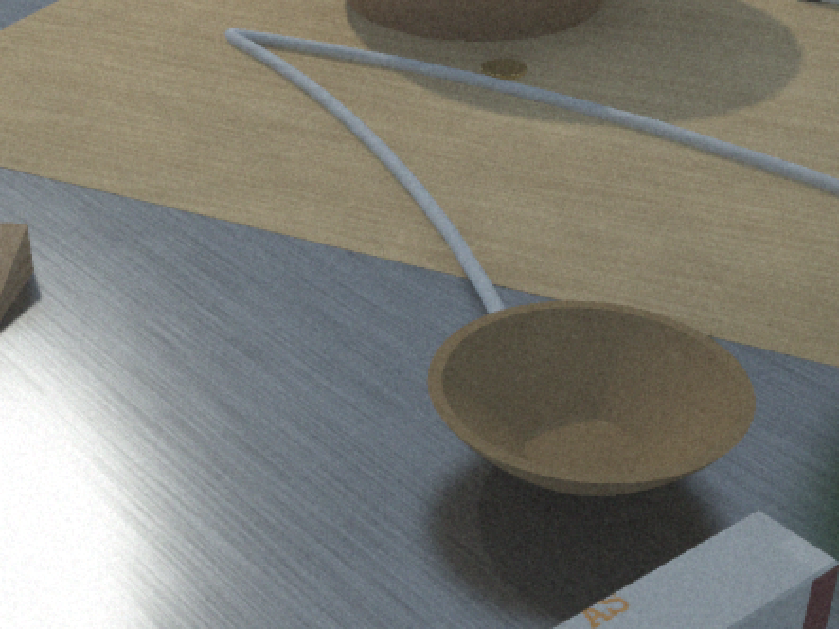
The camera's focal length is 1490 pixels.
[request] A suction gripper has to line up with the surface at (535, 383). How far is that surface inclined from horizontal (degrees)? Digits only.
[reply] 40
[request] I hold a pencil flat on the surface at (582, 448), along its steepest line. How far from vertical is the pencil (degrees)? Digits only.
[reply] 90
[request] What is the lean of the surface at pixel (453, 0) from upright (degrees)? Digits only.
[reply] 23
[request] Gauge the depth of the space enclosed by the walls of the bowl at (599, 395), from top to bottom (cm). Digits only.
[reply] 2.2
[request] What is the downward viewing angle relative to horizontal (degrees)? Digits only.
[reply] 31
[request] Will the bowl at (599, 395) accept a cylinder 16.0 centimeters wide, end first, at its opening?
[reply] No.
